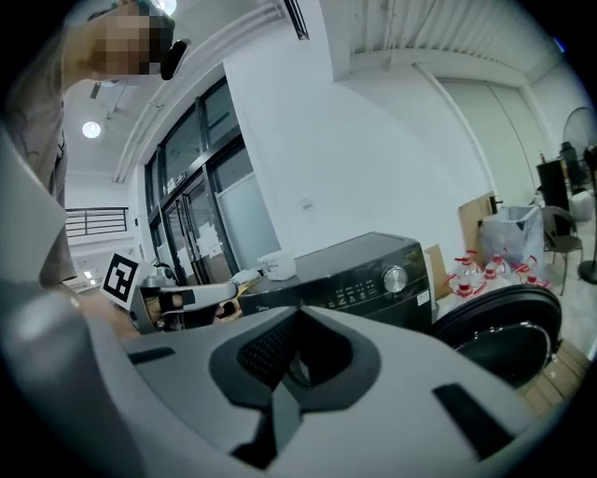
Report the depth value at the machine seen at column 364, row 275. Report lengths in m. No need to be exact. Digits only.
0.3
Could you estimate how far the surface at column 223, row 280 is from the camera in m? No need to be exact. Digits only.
2.1
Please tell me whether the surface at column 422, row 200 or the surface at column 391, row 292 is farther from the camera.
surface at column 422, row 200
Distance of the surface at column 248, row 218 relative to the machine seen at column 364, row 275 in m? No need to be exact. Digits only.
1.7
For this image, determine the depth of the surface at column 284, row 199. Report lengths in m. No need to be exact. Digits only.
1.3
